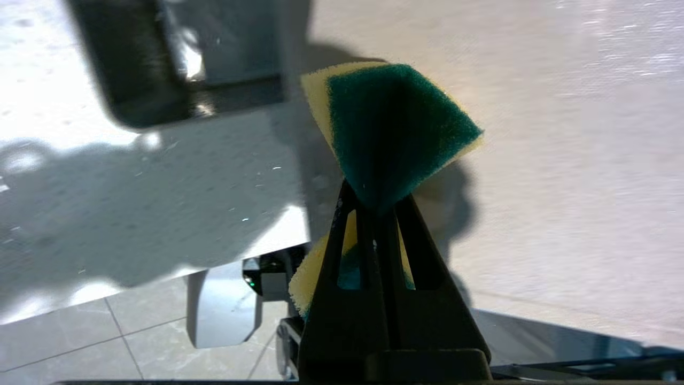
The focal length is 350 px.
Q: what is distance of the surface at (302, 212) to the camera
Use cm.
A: Estimated at 26.0 cm.
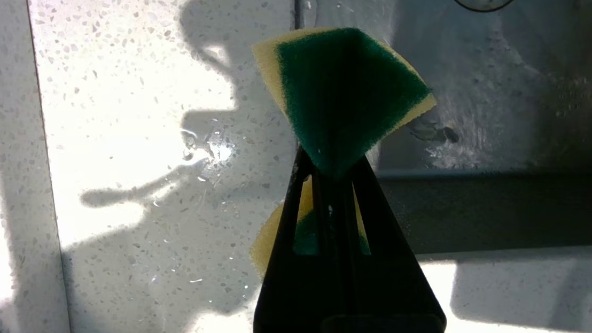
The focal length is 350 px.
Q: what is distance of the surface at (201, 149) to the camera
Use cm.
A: Estimated at 23.1 cm.
